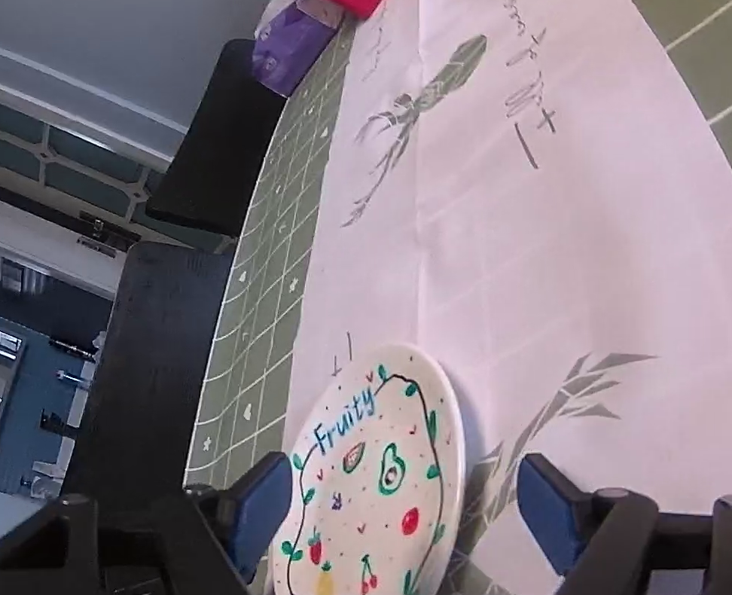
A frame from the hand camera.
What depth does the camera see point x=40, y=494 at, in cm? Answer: Around 185 centimetres.
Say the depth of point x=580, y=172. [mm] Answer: Around 200 millimetres.
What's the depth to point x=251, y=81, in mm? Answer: Around 905 millimetres.
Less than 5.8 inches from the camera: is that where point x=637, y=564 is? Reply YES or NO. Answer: YES.
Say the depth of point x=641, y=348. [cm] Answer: Around 15 centimetres.
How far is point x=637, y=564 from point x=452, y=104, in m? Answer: Around 0.30 metres.
